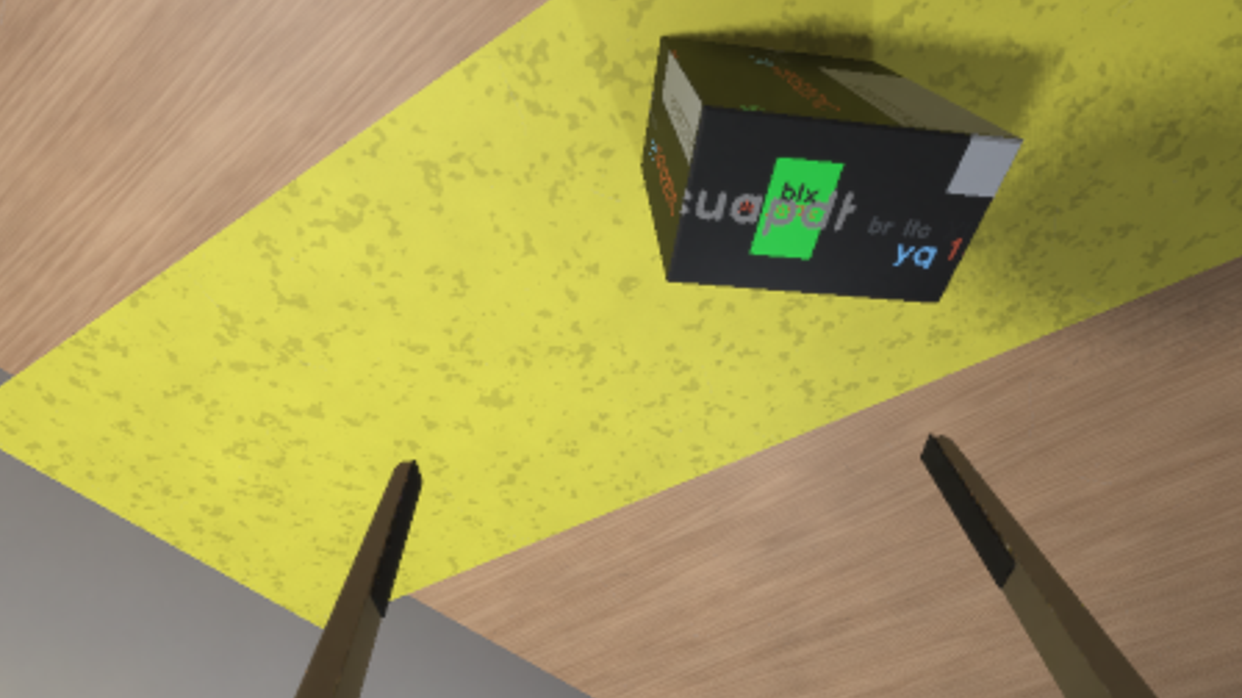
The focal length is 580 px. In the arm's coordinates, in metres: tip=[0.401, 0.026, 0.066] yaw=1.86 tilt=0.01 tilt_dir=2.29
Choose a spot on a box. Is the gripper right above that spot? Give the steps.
Box: pixel (813, 173)
Going straight down, the gripper lands at: (626, 177)
Offset right in the picture ~ 0.038 m
Offset up in the picture ~ 0.032 m
Picture right, in the arm's axes = (cos(yaw), sin(yaw)) = (cos(1.86), sin(1.86)) = (-0.285, 0.958)
Picture up, in the arm's axes = (-sin(yaw), cos(yaw)) = (-0.958, -0.285)
Move = offset right * picture right + offset up * picture up = 0.038 * (-0.285, 0.958) + 0.032 * (-0.958, -0.285) = (-0.041, 0.027) m
Goal = tip + move = (0.401, 0.026) + (-0.041, 0.027) = (0.360, 0.053) m
Length of the move = sqrt((-0.041)**2 + 0.027**2) = 0.049 m
Lined up (within 0.02 m)? 0.049 >= 0.02, so no
